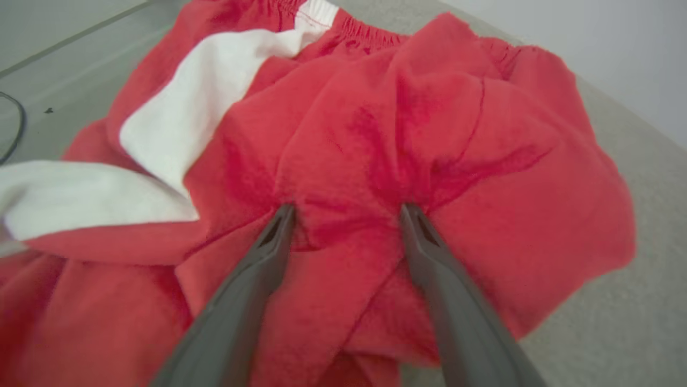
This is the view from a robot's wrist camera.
Query: What's the depth to the surface at 463,287? Roughly is fine.
Result: 3 inches.
Query: Which sits in front relative to the camera, the surface at 479,354 or the surface at 625,318?
Result: The surface at 479,354.
Query: Could you estimate how far the surface at 600,370 is from the camera? Roughly is fine.
Result: 4 inches.
Query: quick q: the surface at 608,366 under 1.6 inches from the cam?
Result: No.
Query: How far is the surface at 479,354 from the surface at 600,370? Roughly is fine.
Result: 4 inches.
